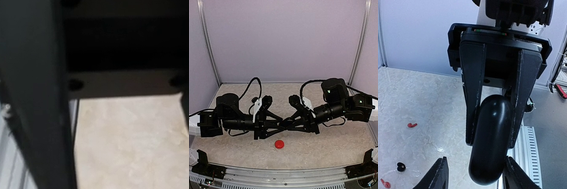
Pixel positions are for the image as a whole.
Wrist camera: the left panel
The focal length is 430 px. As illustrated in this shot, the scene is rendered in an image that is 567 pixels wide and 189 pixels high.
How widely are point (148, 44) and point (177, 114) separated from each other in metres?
0.333

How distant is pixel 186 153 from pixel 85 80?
0.307m

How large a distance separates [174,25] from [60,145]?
2.61 inches

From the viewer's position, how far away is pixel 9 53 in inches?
3.98

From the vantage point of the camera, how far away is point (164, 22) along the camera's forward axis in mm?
141

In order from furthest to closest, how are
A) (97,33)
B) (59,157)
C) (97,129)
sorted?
(97,129) → (97,33) → (59,157)

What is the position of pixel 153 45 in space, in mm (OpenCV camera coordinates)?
(21, -17, 150)

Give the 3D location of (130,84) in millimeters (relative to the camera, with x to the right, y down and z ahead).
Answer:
(13, -4, 158)

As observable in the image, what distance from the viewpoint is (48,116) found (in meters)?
0.099

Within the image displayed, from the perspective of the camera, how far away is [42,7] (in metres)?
0.103

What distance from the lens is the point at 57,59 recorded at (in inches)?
4.00

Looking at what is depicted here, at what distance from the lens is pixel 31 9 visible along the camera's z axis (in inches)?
4.05

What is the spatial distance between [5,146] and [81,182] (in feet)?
0.316

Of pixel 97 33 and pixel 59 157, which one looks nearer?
pixel 59 157

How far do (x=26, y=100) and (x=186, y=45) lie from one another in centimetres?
7.4

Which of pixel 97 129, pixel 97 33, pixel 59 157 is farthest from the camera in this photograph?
pixel 97 129

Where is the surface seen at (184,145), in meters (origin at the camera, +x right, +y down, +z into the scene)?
(0.094, 0.053, 0.443)

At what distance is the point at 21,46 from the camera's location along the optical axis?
101mm

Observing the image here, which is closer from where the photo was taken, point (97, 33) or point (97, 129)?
point (97, 33)

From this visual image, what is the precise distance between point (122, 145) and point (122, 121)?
3.2 cm

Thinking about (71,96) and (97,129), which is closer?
(71,96)

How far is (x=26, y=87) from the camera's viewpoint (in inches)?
3.93

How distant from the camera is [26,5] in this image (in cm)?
10.3
